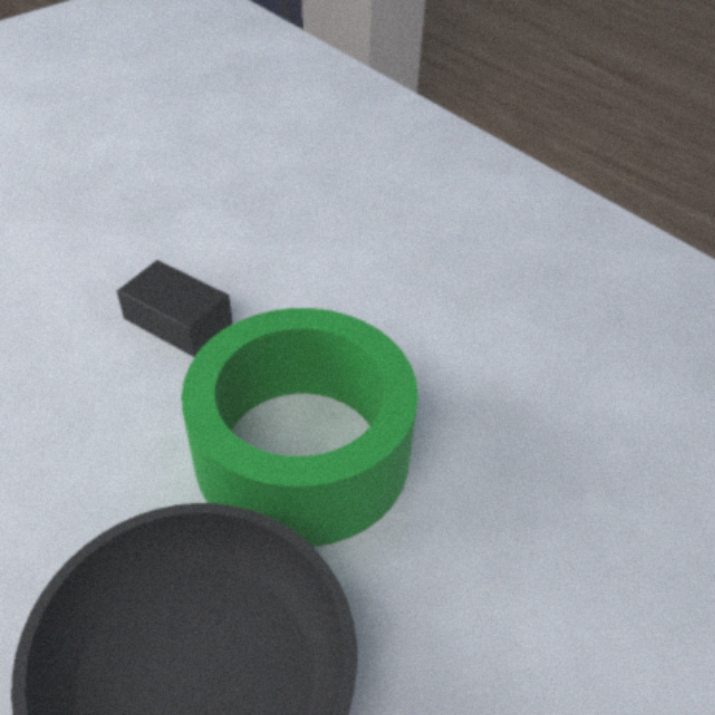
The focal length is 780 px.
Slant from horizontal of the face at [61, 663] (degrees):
52°
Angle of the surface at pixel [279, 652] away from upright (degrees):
90°
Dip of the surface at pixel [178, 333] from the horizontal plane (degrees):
89°
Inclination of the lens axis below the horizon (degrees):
46°
